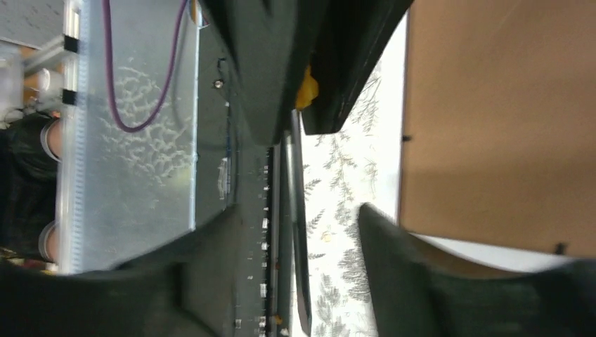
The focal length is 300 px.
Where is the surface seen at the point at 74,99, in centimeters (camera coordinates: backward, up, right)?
(-62.0, 15.0, -46.7)

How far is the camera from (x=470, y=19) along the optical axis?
0.21 meters

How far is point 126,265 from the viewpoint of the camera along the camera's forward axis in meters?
0.07

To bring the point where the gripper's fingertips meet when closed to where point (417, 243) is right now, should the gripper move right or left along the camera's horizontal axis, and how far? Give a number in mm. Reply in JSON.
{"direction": "right", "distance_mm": 36}

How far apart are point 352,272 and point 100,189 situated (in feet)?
1.63

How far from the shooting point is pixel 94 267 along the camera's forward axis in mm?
555

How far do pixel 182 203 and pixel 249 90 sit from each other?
14.24 inches

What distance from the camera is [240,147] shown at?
0.36m

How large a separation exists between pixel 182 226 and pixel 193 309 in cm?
36.0

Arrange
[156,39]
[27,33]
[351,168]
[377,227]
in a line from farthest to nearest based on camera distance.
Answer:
[27,33] → [156,39] → [351,168] → [377,227]

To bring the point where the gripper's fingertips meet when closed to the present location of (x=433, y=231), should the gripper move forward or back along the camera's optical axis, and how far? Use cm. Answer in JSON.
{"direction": "forward", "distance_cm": 7.2}

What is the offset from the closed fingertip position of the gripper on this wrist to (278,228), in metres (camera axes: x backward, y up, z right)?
(-0.179, -0.043, -0.023)

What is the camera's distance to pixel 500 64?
0.658ft

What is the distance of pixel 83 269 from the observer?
0.58 meters

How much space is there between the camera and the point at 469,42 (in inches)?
8.29

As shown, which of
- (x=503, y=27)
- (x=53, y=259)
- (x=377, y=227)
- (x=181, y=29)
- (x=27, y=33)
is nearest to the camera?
(x=377, y=227)

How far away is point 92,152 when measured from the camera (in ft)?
1.88

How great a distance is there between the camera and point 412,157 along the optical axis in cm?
23.1

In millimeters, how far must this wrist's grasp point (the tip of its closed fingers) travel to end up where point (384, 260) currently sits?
61

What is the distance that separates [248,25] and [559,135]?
201mm

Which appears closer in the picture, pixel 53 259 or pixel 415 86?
pixel 415 86

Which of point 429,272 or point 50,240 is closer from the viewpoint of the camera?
point 429,272

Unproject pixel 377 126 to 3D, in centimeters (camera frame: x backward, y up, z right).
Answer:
(-26.9, 4.0, 6.7)

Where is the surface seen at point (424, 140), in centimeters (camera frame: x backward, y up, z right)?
(-22.7, 2.3, 9.3)

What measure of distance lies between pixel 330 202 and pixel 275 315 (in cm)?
14.2

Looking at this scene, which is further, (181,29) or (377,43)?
(181,29)
